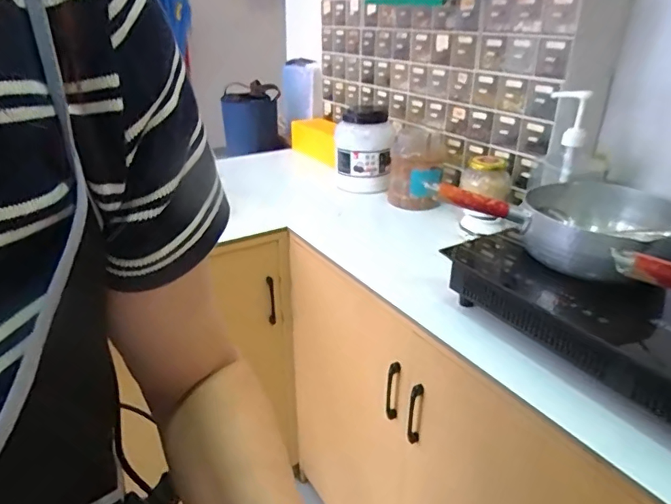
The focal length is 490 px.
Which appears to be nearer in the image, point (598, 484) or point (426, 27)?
point (598, 484)

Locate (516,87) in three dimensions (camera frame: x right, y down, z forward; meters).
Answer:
(0.397, -0.360, 1.071)

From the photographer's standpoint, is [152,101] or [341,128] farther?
[341,128]

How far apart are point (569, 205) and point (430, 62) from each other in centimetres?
61.7

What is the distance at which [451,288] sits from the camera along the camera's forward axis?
826 mm

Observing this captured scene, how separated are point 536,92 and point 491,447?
2.317ft

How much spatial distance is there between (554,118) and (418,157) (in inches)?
11.90

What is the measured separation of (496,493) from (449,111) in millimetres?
896

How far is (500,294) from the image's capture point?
2.279ft

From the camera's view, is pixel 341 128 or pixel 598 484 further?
pixel 341 128

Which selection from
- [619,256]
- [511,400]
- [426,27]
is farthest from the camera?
[426,27]

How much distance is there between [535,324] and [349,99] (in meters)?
1.186

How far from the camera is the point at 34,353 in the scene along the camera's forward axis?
0.570 feet

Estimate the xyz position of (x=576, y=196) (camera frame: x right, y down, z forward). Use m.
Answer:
(0.406, -0.094, 0.822)

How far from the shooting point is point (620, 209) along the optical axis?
2.661 ft

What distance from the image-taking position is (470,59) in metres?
1.182

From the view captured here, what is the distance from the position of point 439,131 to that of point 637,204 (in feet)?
2.020

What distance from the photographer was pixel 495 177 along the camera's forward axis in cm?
106.2

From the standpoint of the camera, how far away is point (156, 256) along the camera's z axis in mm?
242

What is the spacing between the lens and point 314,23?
204.6cm

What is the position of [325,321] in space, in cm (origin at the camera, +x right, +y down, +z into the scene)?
(-2.2, 15.1, 105.9)

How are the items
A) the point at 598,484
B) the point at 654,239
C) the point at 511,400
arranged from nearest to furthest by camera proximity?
the point at 654,239 → the point at 598,484 → the point at 511,400

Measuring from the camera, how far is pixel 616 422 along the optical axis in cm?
58.2
